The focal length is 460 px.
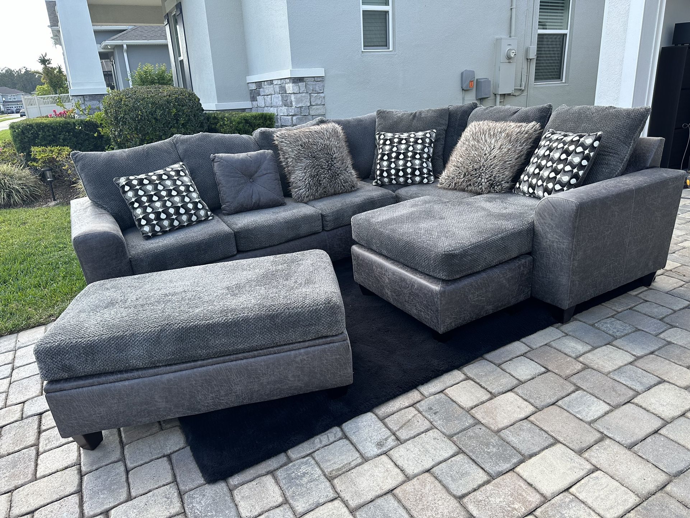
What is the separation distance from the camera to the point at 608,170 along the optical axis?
2752 millimetres

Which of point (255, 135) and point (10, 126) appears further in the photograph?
point (10, 126)

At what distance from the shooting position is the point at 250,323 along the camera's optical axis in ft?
6.09

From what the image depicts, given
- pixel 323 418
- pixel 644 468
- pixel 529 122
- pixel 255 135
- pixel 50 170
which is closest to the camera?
pixel 644 468

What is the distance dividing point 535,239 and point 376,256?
0.93 meters

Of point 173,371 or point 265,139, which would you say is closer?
point 173,371

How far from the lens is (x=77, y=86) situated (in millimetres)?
7973

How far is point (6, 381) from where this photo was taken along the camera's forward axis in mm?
2518

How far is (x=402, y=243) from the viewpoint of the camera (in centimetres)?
260

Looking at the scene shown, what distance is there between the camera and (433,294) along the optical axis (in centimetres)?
237

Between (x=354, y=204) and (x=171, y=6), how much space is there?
27.1ft

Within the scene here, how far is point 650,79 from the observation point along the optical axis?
15.4ft

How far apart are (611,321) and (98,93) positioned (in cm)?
870

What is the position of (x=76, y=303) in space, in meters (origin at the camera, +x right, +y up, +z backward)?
(-1.22, -0.20, -2.08)

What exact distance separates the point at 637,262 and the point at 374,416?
6.30ft

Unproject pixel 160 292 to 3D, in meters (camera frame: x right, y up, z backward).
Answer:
(-0.85, -0.16, -2.11)

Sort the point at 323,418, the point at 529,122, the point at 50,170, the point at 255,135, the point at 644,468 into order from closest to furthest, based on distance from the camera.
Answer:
the point at 644,468 < the point at 323,418 < the point at 529,122 < the point at 255,135 < the point at 50,170

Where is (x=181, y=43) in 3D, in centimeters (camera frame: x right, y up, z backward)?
(-335, 440, -934)

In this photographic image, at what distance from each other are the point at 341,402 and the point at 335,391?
0.20ft

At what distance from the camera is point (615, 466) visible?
5.40ft

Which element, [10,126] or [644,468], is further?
[10,126]

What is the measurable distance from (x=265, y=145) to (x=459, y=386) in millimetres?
2623

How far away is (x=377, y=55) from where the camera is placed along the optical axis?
6453 millimetres
